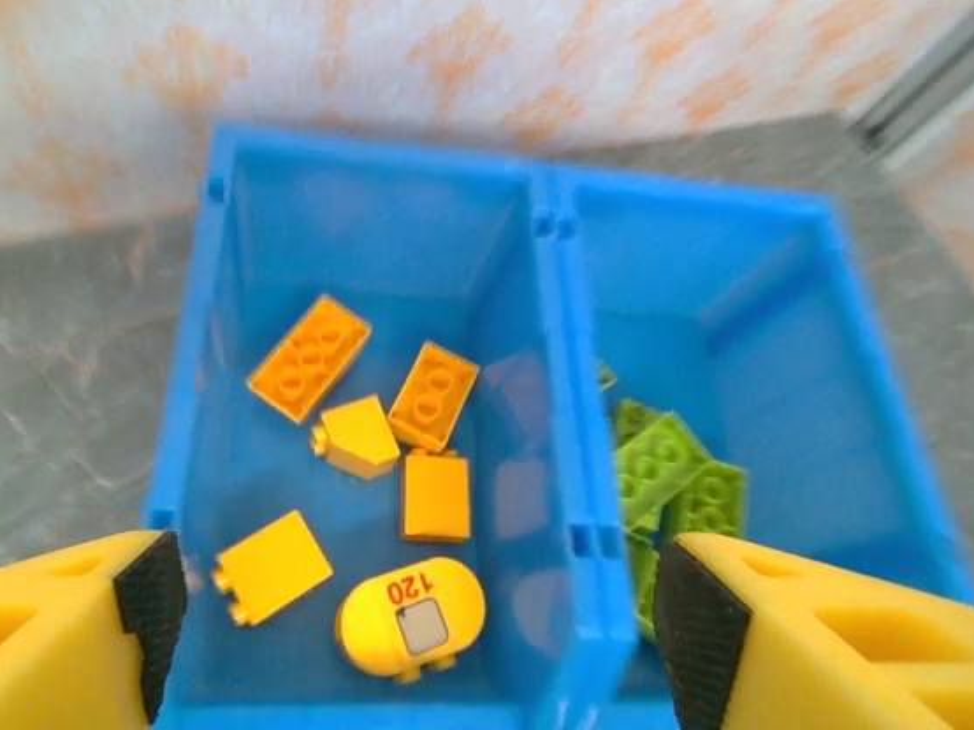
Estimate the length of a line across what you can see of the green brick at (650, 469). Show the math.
Actual span ≈ 3.5 cm
Edges: (628, 442), (672, 496)
Span in the image = sqrt((672 - 628)^2 + (496 - 442)^2) = 70 px
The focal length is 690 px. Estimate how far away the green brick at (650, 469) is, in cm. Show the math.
Depth = focal length * actual span / span in the image = 690 * 3.5 / 70 = 34.5 cm
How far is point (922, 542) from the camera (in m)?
0.272
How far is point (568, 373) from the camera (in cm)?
27.5
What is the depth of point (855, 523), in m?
0.305
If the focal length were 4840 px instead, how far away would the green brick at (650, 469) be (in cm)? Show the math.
Depth = focal length * actual span / span in the image = 4840 * 3.5 / 70 = 242.0 cm
